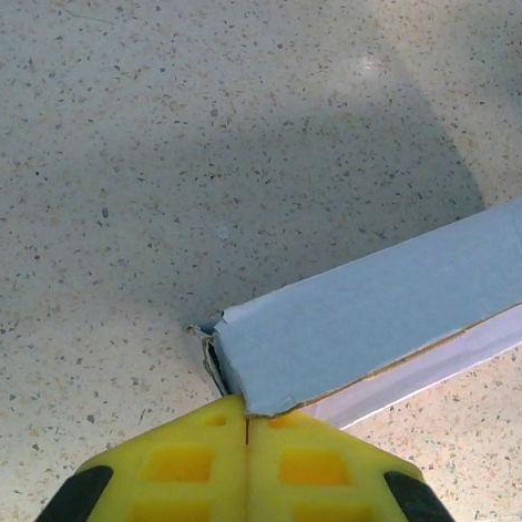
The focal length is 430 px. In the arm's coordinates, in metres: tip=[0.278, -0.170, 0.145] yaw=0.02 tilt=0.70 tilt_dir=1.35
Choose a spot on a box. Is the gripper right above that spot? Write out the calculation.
Box: at (348, 340)
Spot straight below the gripper: (197, 382)
Offset right in the image ≈ 0.020 m
Offset up in the image ≈ 0.018 m
Image right, in the arm's axes = (cos(yaw), sin(yaw)) = (cos(0.02), sin(0.02)) = (1.000, 0.020)
Image up, in the arm's axes = (-sin(yaw), cos(yaw)) = (-0.020, 1.000)
Move = offset right * image right + offset up * image up = 0.020 * (1.000, 0.020) + 0.018 * (-0.020, 1.000) = (0.020, 0.018) m
Target = tip + move = (0.278, -0.170) + (0.020, 0.018) = (0.298, -0.152) m
Distance to move = sqrt(0.020^2 + 0.018^2) = 0.027 m
Lined up (within 0.02 m)? 0.027 >= 0.02, so no
